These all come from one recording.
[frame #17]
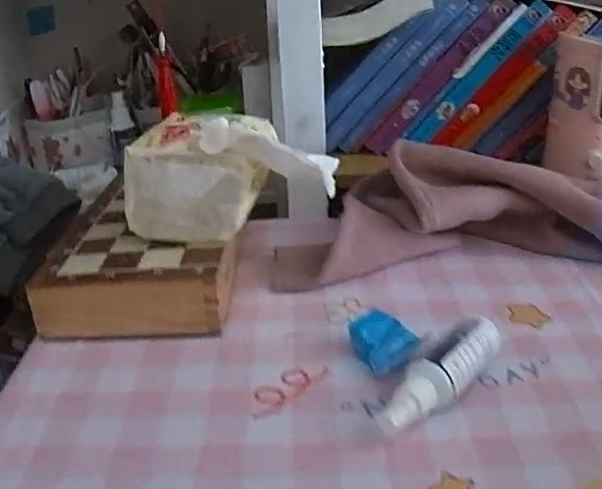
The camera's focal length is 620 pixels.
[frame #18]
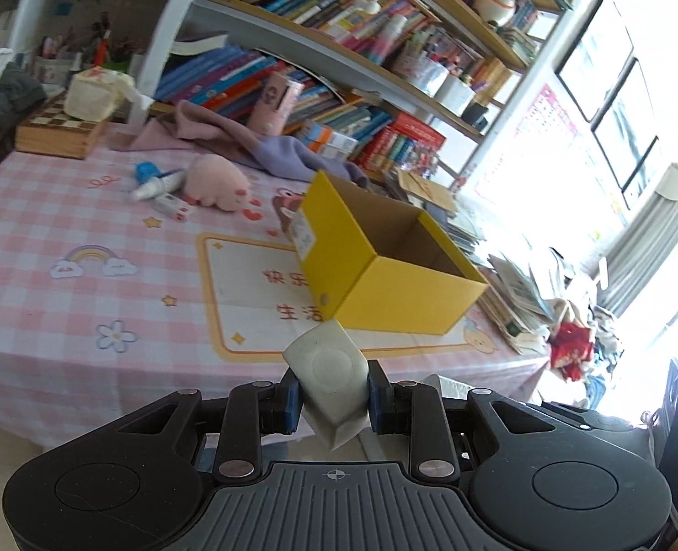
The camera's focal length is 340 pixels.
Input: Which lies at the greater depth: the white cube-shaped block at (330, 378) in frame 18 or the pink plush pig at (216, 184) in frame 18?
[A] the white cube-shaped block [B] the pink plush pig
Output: [B]
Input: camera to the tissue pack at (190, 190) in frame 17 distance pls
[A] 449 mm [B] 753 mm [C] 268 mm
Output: [A]
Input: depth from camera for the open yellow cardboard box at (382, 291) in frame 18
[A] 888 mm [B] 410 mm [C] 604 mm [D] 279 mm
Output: [B]
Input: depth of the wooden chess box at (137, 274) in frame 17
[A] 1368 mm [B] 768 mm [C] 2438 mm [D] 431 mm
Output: [D]
